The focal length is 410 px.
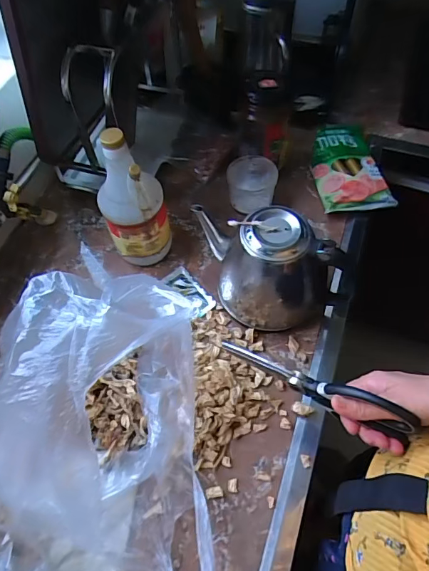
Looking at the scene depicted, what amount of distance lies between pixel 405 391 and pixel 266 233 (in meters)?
0.227

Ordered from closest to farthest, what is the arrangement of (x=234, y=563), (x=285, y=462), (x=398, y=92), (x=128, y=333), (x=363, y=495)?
1. (x=128, y=333)
2. (x=363, y=495)
3. (x=234, y=563)
4. (x=285, y=462)
5. (x=398, y=92)

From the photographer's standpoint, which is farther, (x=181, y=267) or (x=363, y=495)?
(x=181, y=267)

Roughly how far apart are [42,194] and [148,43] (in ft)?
1.055

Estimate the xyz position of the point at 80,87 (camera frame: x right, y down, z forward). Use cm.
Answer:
(-24.8, -36.9, 75.5)

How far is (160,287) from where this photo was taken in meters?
0.397

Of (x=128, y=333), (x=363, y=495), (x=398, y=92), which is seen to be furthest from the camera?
(x=398, y=92)

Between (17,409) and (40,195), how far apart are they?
18.24 inches

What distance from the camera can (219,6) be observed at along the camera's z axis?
27.85 inches

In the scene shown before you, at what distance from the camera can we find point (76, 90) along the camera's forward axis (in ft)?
2.498

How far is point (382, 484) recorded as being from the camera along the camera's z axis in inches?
14.15

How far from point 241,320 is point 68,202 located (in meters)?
0.386

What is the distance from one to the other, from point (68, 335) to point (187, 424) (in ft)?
0.650

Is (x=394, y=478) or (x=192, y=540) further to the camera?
(x=192, y=540)

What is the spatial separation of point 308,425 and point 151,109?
631mm

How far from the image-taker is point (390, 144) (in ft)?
2.493

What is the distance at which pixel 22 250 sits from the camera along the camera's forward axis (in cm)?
67.7

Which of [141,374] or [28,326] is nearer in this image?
[28,326]

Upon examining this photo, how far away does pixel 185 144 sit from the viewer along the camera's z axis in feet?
2.409

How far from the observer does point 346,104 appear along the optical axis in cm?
80.4

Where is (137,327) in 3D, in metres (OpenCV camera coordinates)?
(-0.064, 0.035, 0.334)

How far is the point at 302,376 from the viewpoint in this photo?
15.94 inches

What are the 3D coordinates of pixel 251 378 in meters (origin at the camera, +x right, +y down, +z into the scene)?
(0.049, 0.121, 0.531)
